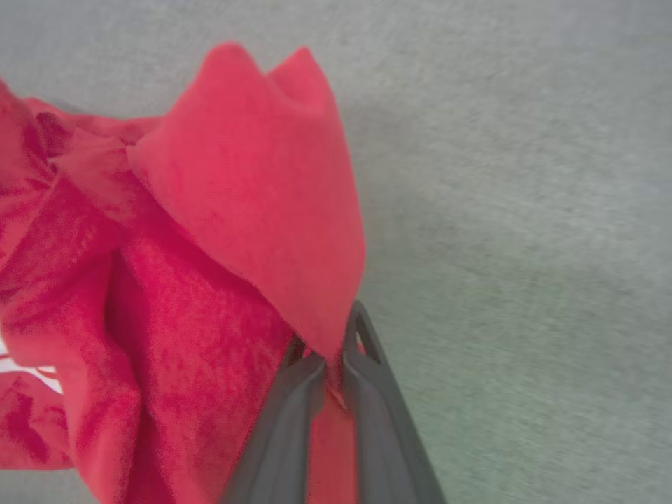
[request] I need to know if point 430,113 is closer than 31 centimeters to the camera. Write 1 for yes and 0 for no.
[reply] 1
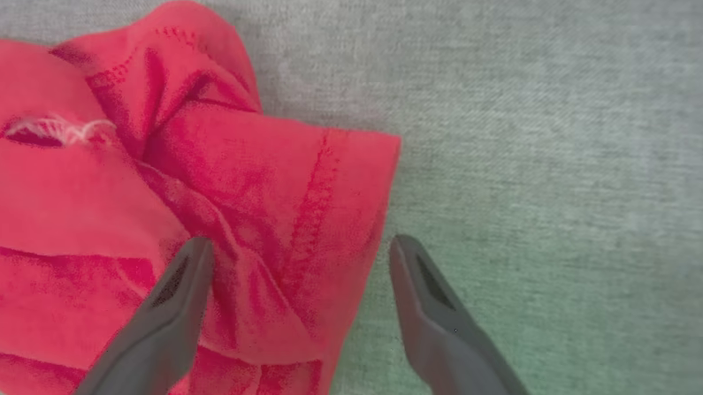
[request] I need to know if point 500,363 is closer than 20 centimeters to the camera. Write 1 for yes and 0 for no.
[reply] 1
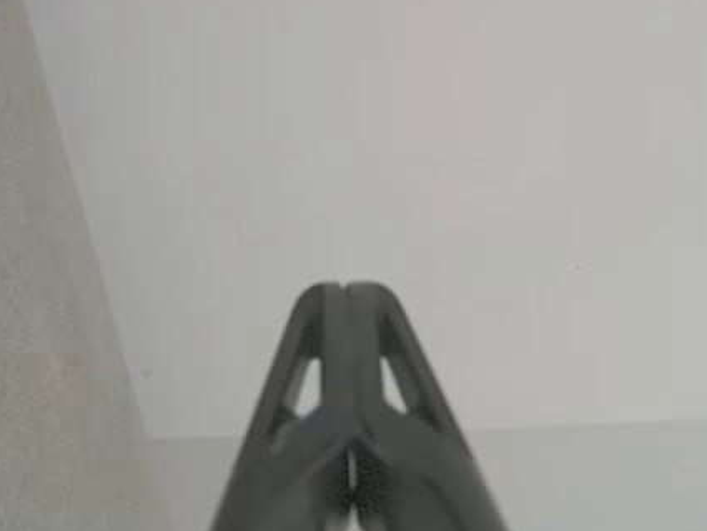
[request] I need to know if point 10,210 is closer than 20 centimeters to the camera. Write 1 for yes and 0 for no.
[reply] 0
